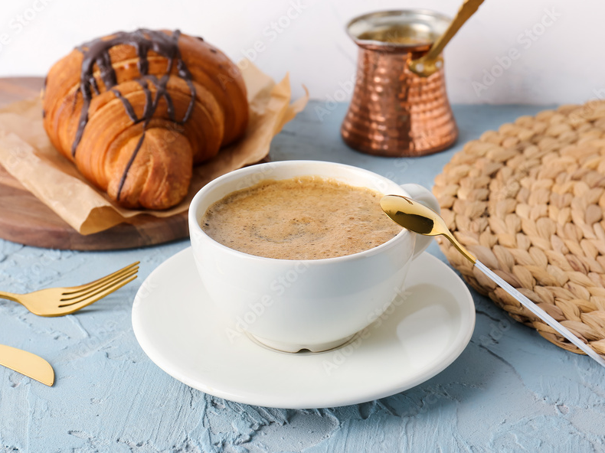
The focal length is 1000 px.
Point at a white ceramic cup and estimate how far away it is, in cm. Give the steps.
Pixel: (303, 285)
Endpoints: (177, 275), (427, 246)
Size in the image = √((427 − 177)² + (275 − 246)²) = 252 px
Actual size ≈ 10.5 cm
Distance from the camera = focal length × actual size / size in the image = 1000 × 10.5 / 252 = 41.7 cm
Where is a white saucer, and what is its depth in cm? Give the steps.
Pixel: (302, 376)
Endpoints: (136, 339), (467, 341)
Size in the image = √((467 − 136)² + (341 − 339)²) = 331 px
Actual size ≈ 14.2 cm
Distance from the camera = focal length × actual size / size in the image = 1000 × 14.2 / 331 = 42.9 cm
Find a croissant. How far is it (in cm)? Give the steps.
Pixel: (144, 112)
Endpoints: (44, 125), (246, 99)
Size in the image = √((246 − 44)² + (125 − 99)²) = 204 px
Actual size ≈ 12.4 cm
Distance from the camera = focal length × actual size / size in the image = 1000 × 12.4 / 204 = 60.8 cm
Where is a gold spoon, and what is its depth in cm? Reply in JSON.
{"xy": [438, 226], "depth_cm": 43.5}
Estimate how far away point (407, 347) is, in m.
0.427
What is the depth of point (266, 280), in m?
0.404
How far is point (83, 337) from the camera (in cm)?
46.7
